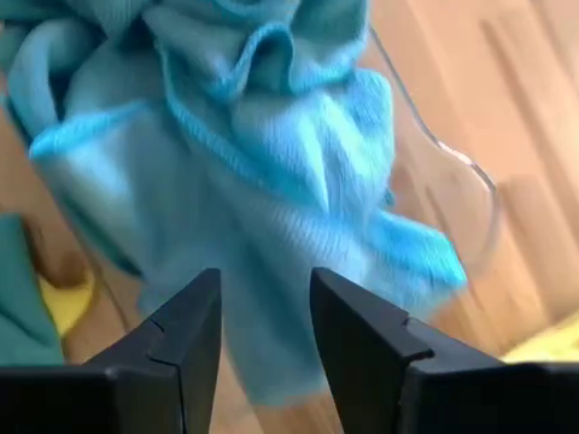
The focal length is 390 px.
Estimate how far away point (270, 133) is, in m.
0.138
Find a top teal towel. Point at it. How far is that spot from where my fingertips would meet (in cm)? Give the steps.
Where the fingertips would meet: pixel (272, 285), depth ~ 10.9 cm
Top teal towel: pixel (200, 113), depth ~ 14.4 cm
Ahead = object depth - fingertip depth = 14.4 - 10.9 = 3.5 cm
Right of the fingertips ~ -2.3 cm
Down from the fingertips ~ -5.7 cm
Total distance = sqrt(ahead**2 + right**2 + down**2) = sqrt(3.5**2 + (-2.3)**2 + (-5.7)**2) = 7.1 cm
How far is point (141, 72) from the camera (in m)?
0.163
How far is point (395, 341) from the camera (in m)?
0.065
